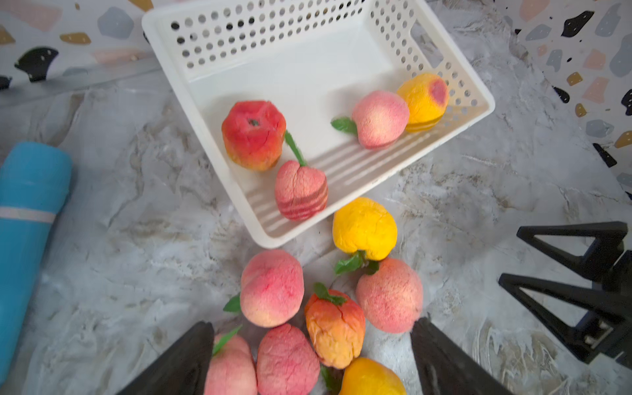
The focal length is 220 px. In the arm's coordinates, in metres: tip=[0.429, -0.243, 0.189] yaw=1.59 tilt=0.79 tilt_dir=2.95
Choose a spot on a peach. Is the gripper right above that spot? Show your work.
Peach: pixel (273, 290)
Spot straight below the gripper: (287, 304)
Error right in the picture ≈ -0.014 m
Error up in the picture ≈ 0.011 m
Picture right, in the arm's axes = (cos(yaw), sin(yaw)) = (cos(1.59), sin(1.59)) = (-0.019, 1.000)
Picture up, in the arm's axes = (-sin(yaw), cos(yaw)) = (-1.000, -0.019)
Move = error right × picture right + error up × picture up = -0.014 × (-0.019, 1.000) + 0.011 × (-1.000, -0.019) = (-0.011, -0.014) m
Target = tip + move = (0.429, -0.243) + (-0.011, -0.014) = (0.418, -0.257) m
Length of the move = √((-0.011)² + (-0.014)²) = 0.018 m
Lined up (within 0.02 m)? 0.018 < 0.02, so yes
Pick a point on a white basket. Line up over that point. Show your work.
White basket: pixel (299, 54)
Spot straight below the gripper: (287, 304)
Error right in the picture ≈ 0.012 m
Error up in the picture ≈ 0.326 m
Picture right, in the arm's axes = (cos(yaw), sin(yaw)) = (cos(1.59), sin(1.59)) = (-0.019, 1.000)
Picture up, in the arm's axes = (-sin(yaw), cos(yaw)) = (-1.000, -0.019)
Move = error right × picture right + error up × picture up = 0.012 × (-0.019, 1.000) + 0.326 × (-1.000, -0.019) = (-0.326, 0.006) m
Target = tip + move = (0.429, -0.243) + (-0.326, 0.006) = (0.103, -0.237) m
Length of the move = √((-0.326)² + 0.006²) = 0.326 m
Lined up to begin with (within 0.02 m)? 0.326 ≥ 0.02, so no
